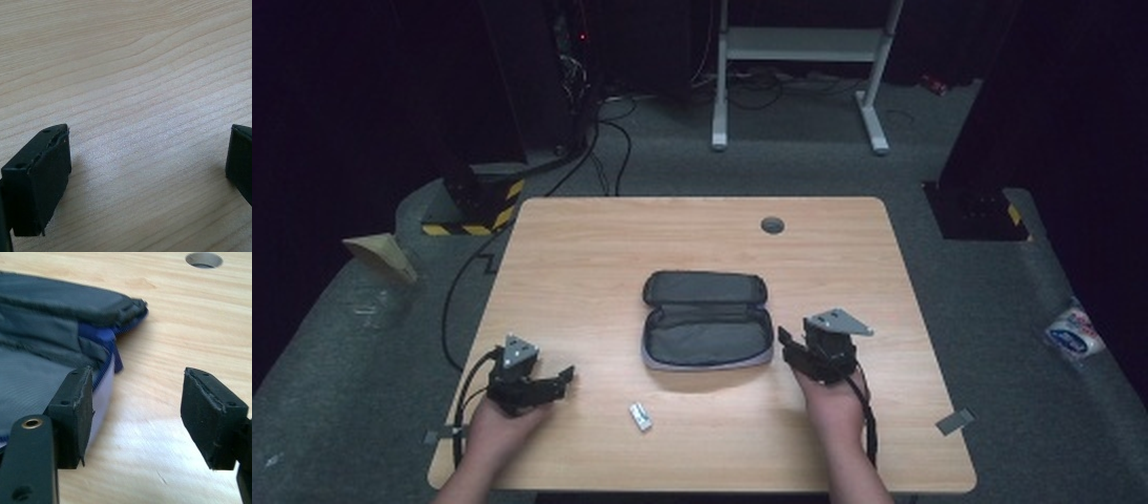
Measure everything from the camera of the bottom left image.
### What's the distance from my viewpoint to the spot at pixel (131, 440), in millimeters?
Approximately 157 millimeters

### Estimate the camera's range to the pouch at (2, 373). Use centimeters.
Approximately 18.5 centimeters

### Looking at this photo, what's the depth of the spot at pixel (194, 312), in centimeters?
Approximately 24.5 centimeters

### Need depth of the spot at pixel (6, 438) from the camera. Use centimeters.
Approximately 9.6 centimeters

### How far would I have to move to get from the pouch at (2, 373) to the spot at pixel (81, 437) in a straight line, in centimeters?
Approximately 13.9 centimeters

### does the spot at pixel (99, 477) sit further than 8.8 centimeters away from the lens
Yes

